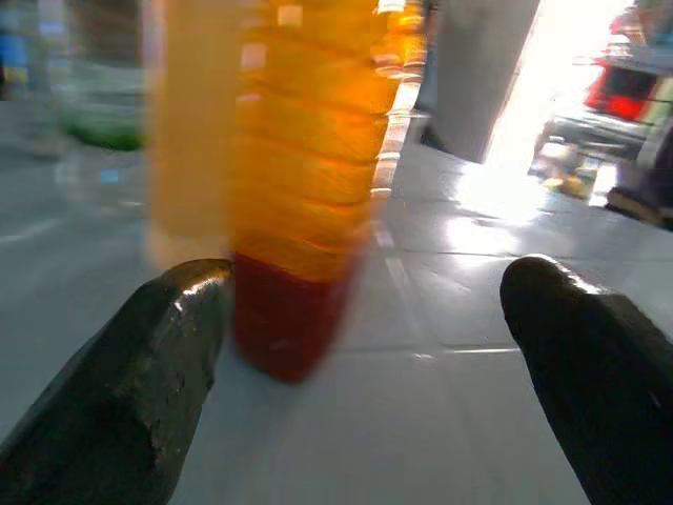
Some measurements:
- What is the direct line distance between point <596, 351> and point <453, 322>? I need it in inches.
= 6.9
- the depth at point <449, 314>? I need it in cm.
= 24.7
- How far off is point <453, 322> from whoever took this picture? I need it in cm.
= 24.0
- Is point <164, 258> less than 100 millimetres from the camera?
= no
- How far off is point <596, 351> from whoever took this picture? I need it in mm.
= 69
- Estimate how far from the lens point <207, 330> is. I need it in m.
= 0.082
